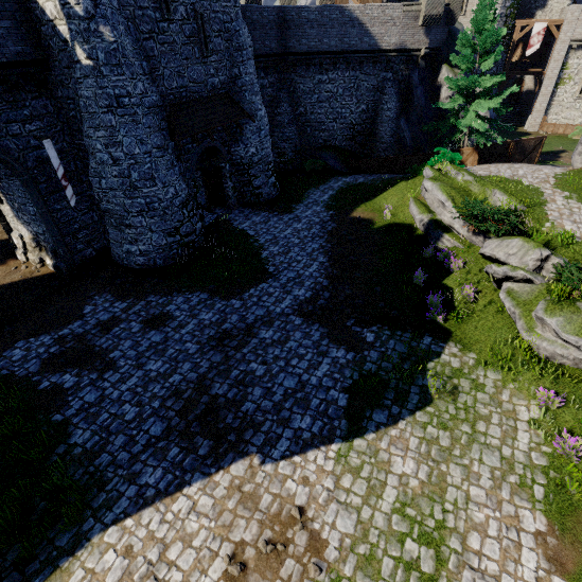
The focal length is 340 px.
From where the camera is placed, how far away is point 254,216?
20.7 meters

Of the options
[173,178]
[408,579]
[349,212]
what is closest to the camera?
[408,579]

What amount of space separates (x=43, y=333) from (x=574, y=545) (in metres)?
16.9

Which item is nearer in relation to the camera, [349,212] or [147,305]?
[147,305]

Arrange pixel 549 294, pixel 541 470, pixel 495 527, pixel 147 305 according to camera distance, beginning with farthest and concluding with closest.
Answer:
1. pixel 147 305
2. pixel 549 294
3. pixel 541 470
4. pixel 495 527

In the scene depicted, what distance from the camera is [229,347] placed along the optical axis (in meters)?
12.1

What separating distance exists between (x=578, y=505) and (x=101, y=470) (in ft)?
37.0

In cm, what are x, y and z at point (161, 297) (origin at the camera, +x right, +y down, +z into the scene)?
(-552, 24, 1471)

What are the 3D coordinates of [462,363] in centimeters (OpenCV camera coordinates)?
(546, 227, 1066)

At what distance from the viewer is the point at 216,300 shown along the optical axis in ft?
47.2

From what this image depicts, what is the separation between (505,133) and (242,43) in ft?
103

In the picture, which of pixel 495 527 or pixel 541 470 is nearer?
pixel 495 527

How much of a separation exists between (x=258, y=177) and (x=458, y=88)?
1421 cm

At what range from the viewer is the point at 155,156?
14510mm

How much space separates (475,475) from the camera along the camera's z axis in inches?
316

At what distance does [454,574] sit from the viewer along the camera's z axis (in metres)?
6.67

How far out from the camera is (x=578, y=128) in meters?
33.1

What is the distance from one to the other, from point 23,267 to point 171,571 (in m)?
16.9

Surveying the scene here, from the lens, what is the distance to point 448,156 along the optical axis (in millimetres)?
19533

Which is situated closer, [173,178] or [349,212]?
[173,178]

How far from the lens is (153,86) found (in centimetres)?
1433

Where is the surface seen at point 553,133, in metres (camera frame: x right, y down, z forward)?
(28.40, -17.11, 35.29)

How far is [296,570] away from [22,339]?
1249cm
